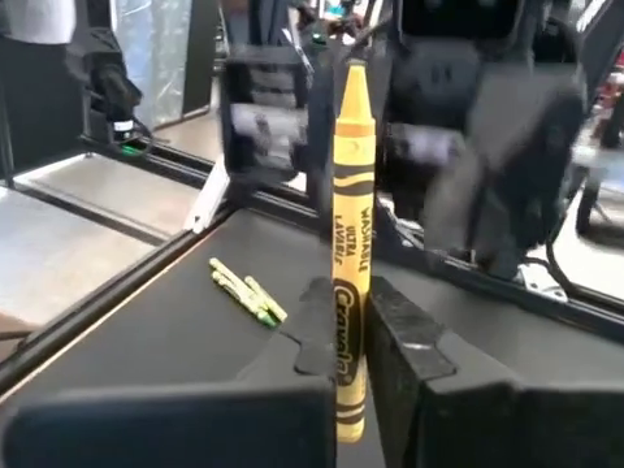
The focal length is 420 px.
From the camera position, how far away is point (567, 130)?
125mm

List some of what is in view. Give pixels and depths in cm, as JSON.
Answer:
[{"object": "yellow crayon", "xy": [351, 169], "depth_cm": 9.0}]

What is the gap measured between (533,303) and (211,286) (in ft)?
1.276

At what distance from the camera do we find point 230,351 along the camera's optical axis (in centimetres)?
36.5

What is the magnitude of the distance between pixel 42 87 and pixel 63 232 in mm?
772

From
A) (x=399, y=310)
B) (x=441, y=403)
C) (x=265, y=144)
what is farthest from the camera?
(x=265, y=144)

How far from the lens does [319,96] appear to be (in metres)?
0.154

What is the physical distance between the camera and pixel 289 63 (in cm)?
16.6

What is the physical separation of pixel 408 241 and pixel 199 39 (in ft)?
10.114

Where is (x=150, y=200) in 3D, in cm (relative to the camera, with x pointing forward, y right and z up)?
(220.4, -85.2, 17.5)

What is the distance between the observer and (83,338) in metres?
0.343

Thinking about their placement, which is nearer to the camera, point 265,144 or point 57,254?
point 265,144

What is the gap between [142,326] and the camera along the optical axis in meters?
0.367

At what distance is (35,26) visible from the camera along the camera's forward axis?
70.77 inches

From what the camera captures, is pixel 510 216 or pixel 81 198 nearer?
pixel 510 216

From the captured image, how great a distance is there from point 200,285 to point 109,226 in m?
1.695

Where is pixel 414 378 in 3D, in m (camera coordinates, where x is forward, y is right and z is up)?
(0.065, 0.016, -0.022)

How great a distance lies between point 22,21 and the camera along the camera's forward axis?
69.14 inches
